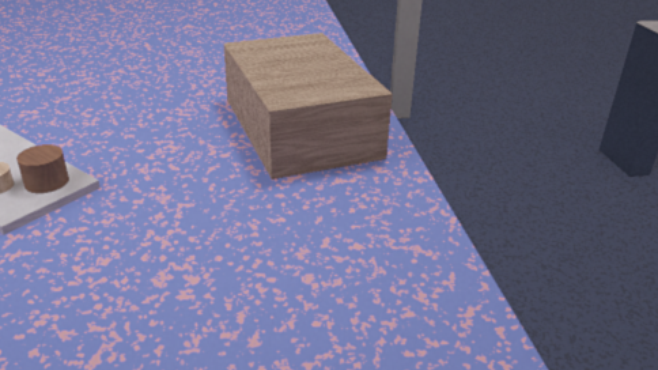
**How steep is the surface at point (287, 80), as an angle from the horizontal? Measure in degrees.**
0

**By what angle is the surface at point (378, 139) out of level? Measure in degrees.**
90

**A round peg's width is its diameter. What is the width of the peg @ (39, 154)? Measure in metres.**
0.04

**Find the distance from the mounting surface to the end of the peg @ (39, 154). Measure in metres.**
0.03

